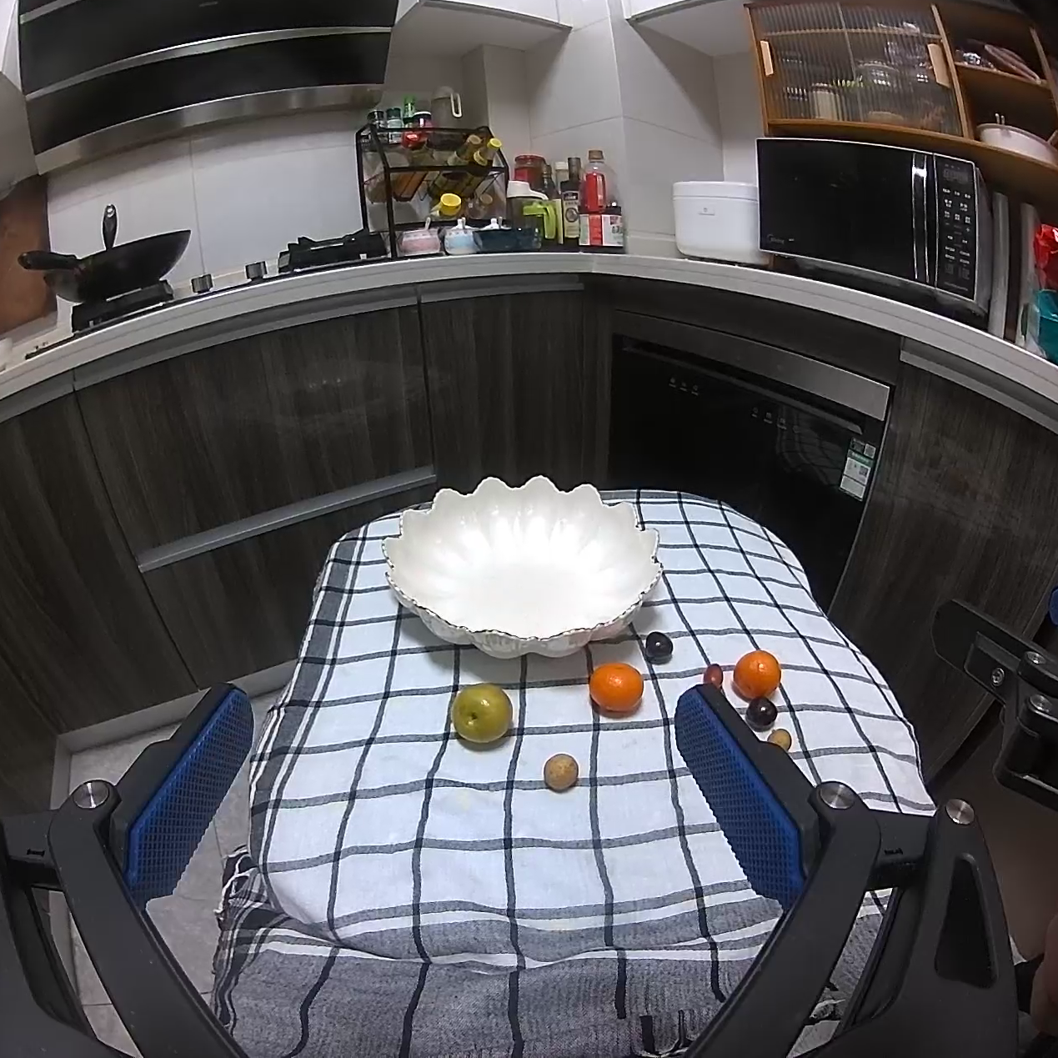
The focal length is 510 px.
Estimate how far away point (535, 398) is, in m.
1.003
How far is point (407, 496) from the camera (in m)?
0.971
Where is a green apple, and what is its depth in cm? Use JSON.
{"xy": [483, 713], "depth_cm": 37.4}
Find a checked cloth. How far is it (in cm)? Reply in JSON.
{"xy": [537, 842], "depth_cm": 30.6}
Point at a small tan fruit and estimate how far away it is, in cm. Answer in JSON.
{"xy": [559, 771], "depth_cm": 34.0}
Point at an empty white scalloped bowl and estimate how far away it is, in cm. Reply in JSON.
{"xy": [524, 559], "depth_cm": 60.2}
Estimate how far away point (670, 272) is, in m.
0.726
